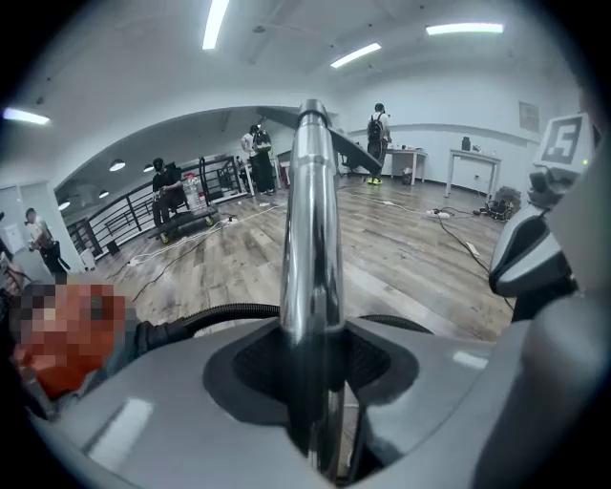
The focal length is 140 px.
Input: which is deeper the spot at pixel x=256, y=139 or the spot at pixel x=270, y=261
Output: The spot at pixel x=256, y=139.
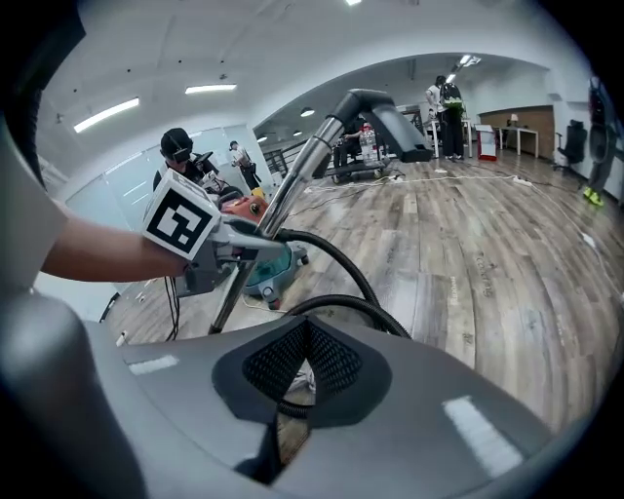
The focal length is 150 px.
Input: which is deeper the spot at pixel x=344, y=290 or the spot at pixel x=185, y=304
Output: The spot at pixel x=185, y=304.
